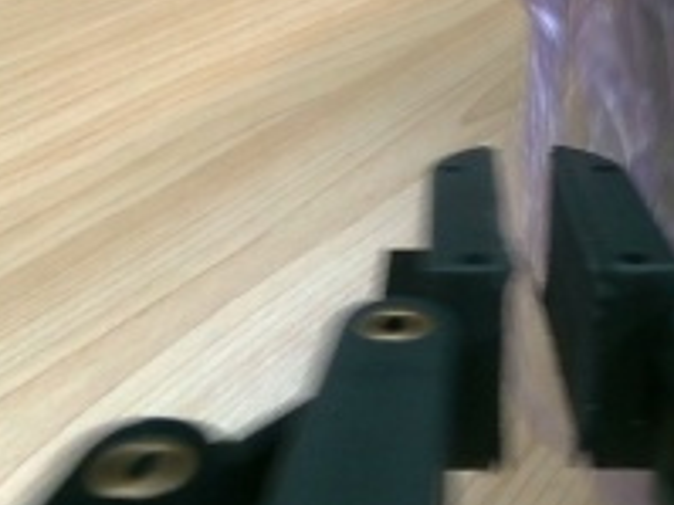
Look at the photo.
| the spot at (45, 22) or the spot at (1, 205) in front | spot at (1, 205) |
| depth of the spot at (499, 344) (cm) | 8.1 |
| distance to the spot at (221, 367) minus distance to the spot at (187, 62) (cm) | -7.4 |
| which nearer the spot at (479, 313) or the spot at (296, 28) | spot at (479, 313) |
